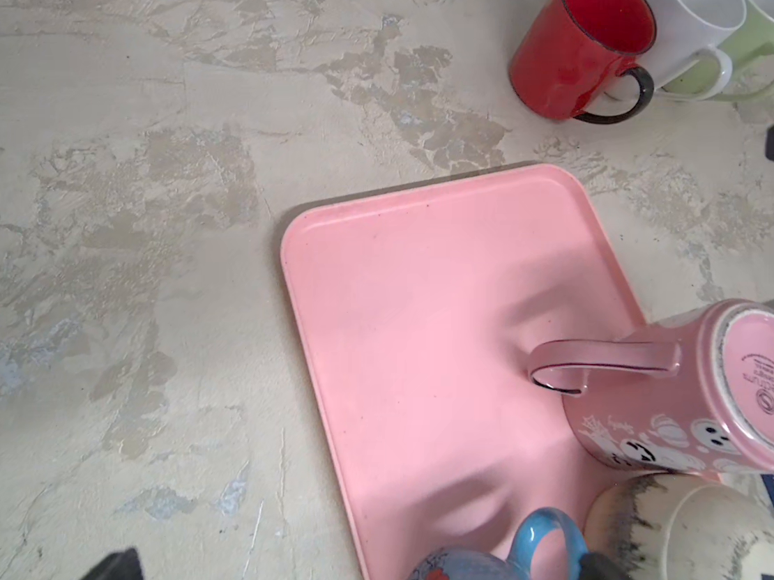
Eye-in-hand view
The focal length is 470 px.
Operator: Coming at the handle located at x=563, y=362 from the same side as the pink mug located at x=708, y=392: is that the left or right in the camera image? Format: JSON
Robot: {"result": "right"}
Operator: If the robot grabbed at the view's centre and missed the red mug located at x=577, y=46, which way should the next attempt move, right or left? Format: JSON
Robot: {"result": "right"}
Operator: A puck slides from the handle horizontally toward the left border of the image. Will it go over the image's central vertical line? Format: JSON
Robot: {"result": "yes"}
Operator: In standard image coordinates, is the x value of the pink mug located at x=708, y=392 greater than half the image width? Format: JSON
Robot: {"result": "yes"}
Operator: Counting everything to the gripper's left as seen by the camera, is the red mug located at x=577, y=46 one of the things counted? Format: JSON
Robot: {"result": "no"}
